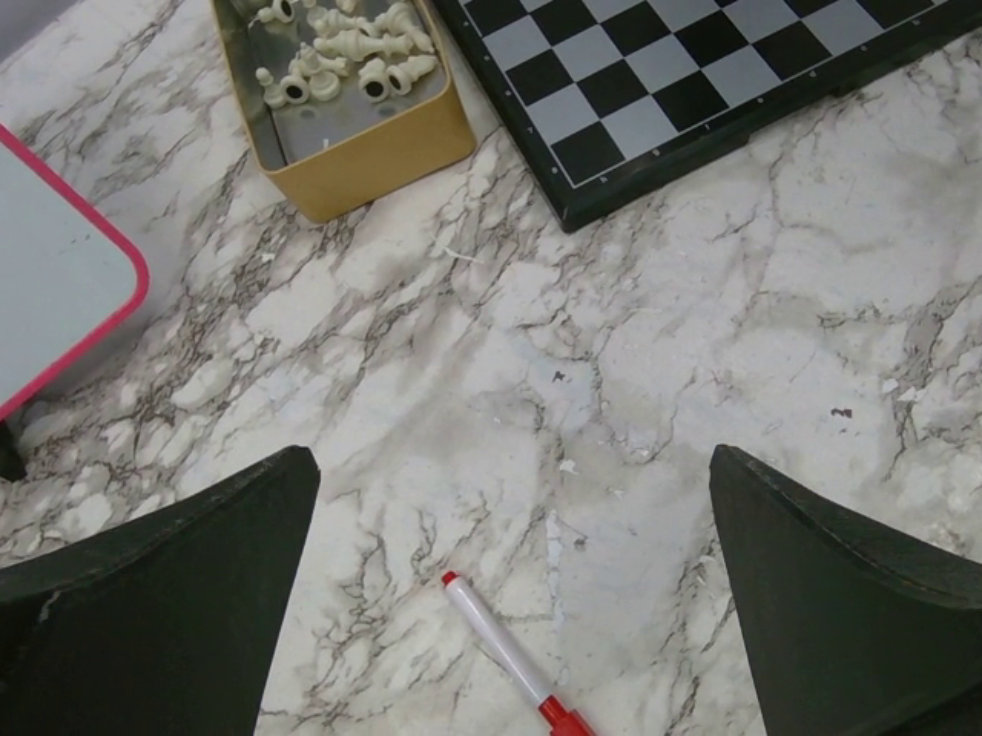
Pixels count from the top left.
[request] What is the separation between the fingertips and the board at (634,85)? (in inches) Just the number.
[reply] 11.6
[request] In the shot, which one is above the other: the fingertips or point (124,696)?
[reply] the fingertips
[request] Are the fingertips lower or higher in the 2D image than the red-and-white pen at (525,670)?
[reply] higher
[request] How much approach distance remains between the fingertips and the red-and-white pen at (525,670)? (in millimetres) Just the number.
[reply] 7
